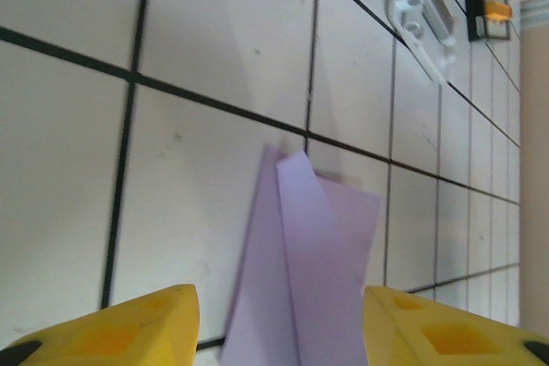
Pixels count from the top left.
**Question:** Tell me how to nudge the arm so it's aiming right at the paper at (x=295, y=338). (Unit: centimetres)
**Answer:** right 1.0 cm; down 9.2 cm

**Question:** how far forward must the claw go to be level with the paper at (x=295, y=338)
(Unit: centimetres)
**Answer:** 6.3 cm

